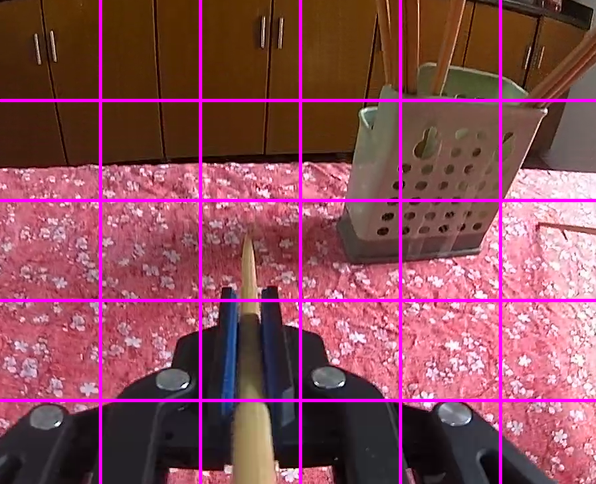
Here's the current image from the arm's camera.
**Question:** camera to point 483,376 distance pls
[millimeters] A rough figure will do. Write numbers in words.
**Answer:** Two hundred fifty-two millimetres.

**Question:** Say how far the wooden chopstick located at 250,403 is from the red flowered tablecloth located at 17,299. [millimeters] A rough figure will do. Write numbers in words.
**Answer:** Two hundred fifty-seven millimetres.

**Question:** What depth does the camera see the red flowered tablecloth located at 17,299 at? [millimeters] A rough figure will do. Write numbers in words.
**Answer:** Two hundred forty-seven millimetres.

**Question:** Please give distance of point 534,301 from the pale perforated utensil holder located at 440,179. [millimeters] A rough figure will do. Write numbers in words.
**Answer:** One hundred forty-five millimetres.

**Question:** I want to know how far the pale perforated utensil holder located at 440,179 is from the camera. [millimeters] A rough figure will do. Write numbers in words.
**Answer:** Two hundred seventy-nine millimetres.

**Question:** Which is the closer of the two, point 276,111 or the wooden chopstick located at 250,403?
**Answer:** The wooden chopstick located at 250,403.

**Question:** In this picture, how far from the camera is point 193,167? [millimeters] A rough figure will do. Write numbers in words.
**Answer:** Three hundred ninety-seven millimetres.

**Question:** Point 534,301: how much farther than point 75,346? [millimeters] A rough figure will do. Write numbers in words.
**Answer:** Seventy-nine millimetres.

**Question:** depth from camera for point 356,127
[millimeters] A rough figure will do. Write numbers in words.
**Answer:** One thousand five hundred sixty-six millimetres.

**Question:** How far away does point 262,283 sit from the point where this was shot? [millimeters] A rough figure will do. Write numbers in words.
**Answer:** Two hundred ninety-seven millimetres.

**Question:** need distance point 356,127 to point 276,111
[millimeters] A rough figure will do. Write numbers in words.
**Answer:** Three hundred thirty-seven millimetres.

